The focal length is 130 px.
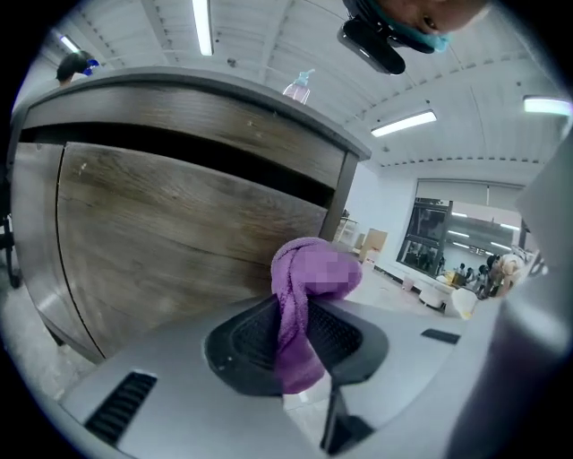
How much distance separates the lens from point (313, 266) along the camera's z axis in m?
0.096

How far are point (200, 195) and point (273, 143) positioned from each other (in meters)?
0.079

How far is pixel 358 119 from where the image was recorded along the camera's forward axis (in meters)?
1.997

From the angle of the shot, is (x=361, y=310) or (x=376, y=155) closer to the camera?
(x=361, y=310)

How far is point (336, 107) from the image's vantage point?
2018 millimetres

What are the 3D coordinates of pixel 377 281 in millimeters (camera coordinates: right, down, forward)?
(1762, 1058, 2308)

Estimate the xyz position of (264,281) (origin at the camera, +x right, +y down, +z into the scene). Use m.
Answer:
(-0.026, 0.057, 0.139)

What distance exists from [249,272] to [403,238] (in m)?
3.981

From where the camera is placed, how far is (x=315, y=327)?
0.263 ft

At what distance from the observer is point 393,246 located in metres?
2.904

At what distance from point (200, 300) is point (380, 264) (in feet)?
13.089

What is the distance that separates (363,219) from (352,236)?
2.080ft

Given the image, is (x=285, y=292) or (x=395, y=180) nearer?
(x=285, y=292)

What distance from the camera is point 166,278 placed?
106 millimetres

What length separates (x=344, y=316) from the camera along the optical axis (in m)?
0.061

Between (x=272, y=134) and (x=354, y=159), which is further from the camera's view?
(x=354, y=159)

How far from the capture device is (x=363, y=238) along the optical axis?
12.197ft

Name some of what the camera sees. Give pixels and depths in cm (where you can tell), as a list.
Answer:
- wood-grain door (169, 242): 10.2 cm
- clear bottle (301, 86)
